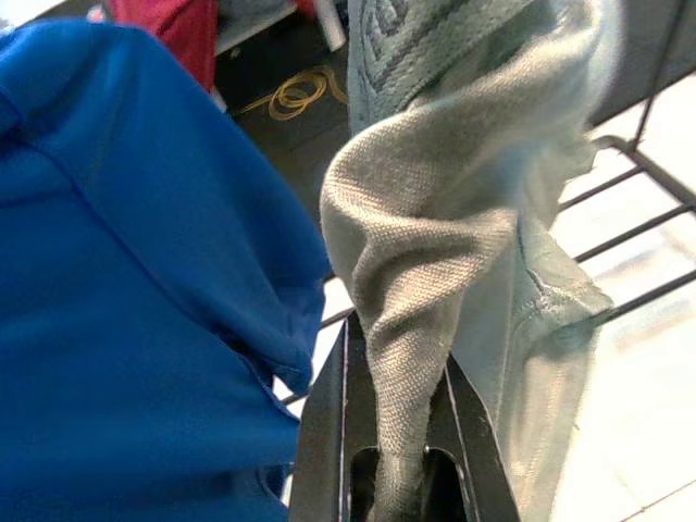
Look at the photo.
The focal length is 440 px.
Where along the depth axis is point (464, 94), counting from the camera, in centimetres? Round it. From where the picture was taken, point (464, 94) is about 7 cm away.
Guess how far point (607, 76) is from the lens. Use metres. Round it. The z-distance from the camera to point (607, 76) is 0.08 m.
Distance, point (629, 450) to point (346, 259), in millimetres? Point (629, 450) and point (346, 259) sit about 775 mm from each other.
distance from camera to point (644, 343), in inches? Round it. The estimated depth of point (644, 343) from the camera is 28 in.
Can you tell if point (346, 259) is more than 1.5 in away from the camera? Yes
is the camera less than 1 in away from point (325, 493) No
